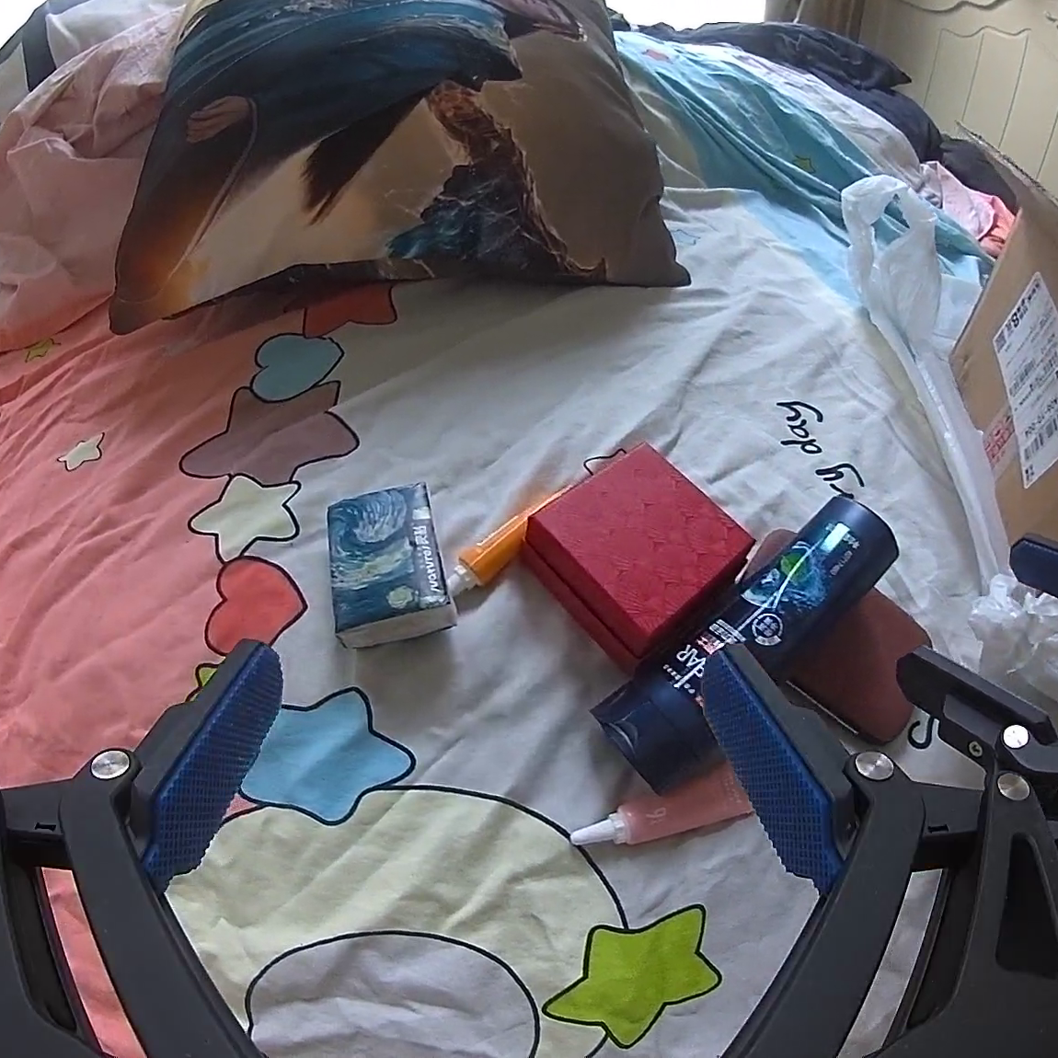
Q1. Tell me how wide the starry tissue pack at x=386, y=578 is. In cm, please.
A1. The true width of the starry tissue pack at x=386, y=578 is 4.4 centimetres.

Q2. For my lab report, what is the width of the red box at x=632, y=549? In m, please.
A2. From the image, the width of the red box at x=632, y=549 is estimated at 0.073 metres.

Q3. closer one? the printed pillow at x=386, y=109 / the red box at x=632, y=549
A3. Of the red box at x=632, y=549 and the printed pillow at x=386, y=109, the one nearer the lens is the red box.

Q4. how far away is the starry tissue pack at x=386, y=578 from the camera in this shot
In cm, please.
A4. The camera is separated from the starry tissue pack at x=386, y=578 by 20.9 centimetres.

